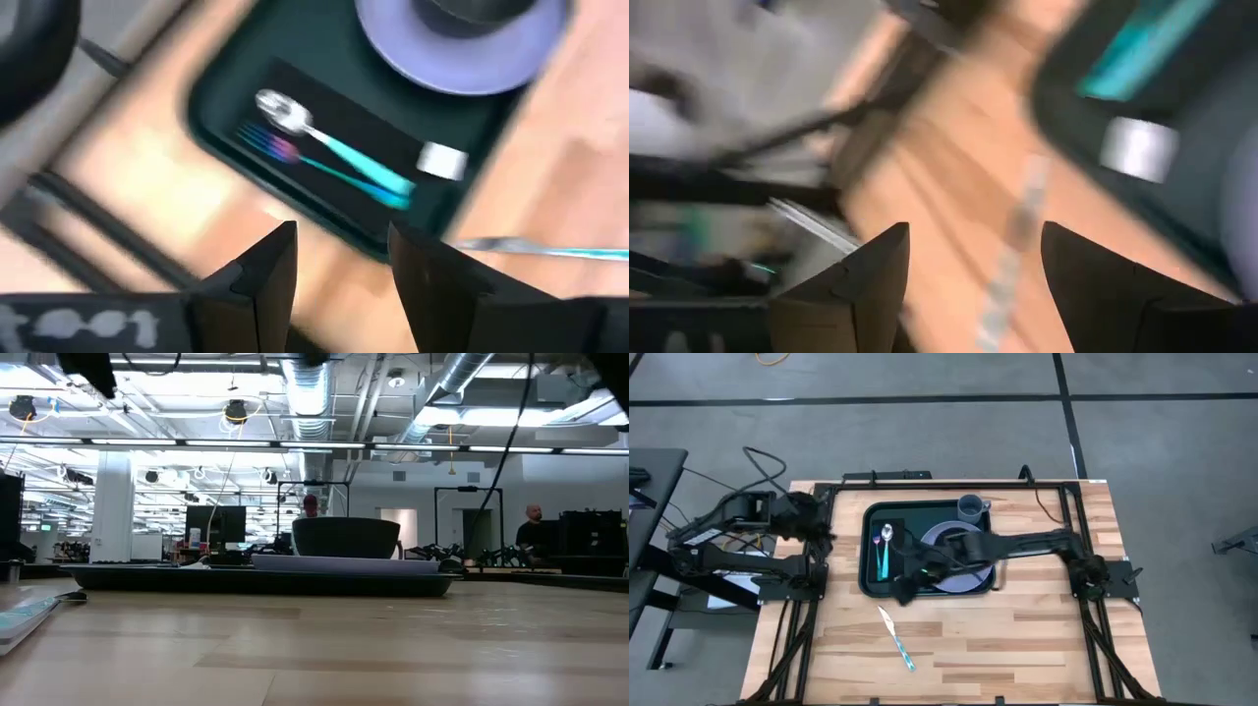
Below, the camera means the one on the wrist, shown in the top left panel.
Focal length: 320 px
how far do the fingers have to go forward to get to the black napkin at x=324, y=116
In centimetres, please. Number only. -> 29.9
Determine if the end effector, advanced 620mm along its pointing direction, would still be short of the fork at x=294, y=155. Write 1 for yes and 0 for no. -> 0
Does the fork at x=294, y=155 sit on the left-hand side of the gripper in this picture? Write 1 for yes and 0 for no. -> 1
